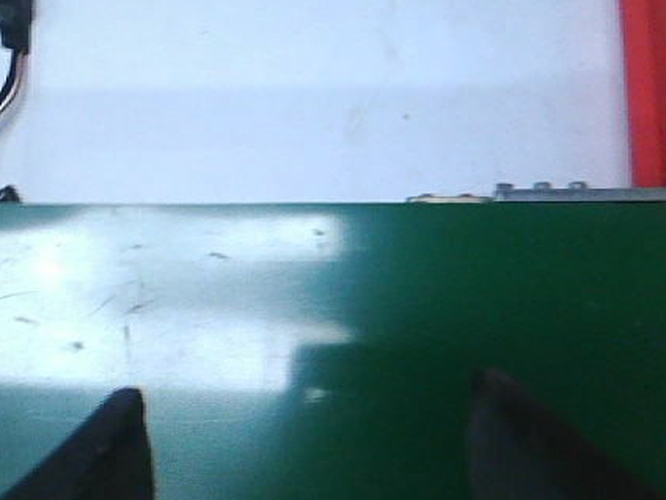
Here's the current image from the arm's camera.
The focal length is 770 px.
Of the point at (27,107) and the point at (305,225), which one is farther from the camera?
The point at (27,107).
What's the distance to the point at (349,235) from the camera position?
Around 296 millimeters.
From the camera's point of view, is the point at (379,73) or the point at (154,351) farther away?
The point at (379,73).
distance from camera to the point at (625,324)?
Around 288 millimeters.
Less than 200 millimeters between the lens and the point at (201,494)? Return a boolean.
False
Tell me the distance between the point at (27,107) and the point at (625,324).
Around 291 millimeters.
